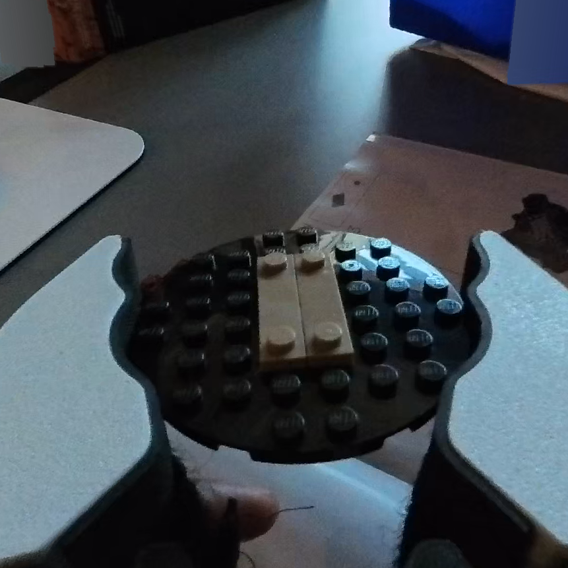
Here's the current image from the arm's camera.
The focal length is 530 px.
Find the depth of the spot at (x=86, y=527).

I'd estimate 65 mm.

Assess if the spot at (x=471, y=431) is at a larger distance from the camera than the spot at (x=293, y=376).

no

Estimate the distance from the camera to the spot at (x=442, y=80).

Around 366 mm.

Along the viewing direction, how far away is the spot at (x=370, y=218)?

The spot at (x=370, y=218) sits about 264 mm away.

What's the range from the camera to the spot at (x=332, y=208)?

It's 273 mm away.

